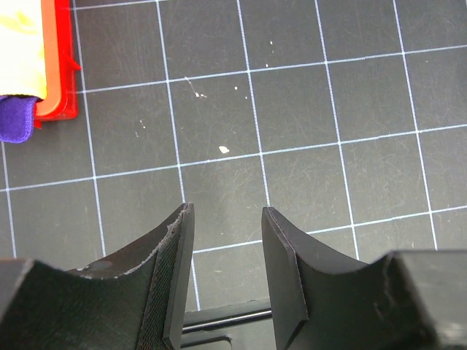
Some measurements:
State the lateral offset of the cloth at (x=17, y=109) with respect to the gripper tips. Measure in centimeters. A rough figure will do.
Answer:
left 20
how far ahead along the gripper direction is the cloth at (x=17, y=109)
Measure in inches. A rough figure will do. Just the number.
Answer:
5
